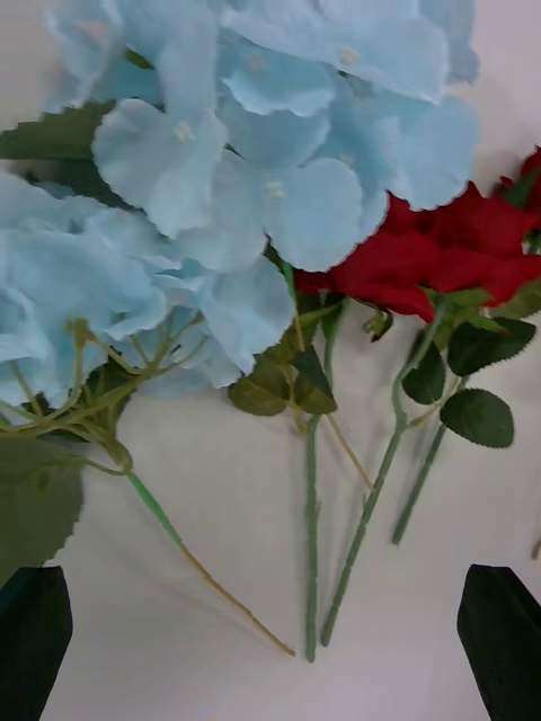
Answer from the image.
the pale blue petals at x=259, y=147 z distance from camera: 13 centimeters
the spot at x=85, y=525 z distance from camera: 22 centimeters
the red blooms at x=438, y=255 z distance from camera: 21 centimeters
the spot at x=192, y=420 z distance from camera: 24 centimeters
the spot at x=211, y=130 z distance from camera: 13 centimeters
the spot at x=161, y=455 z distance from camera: 23 centimeters
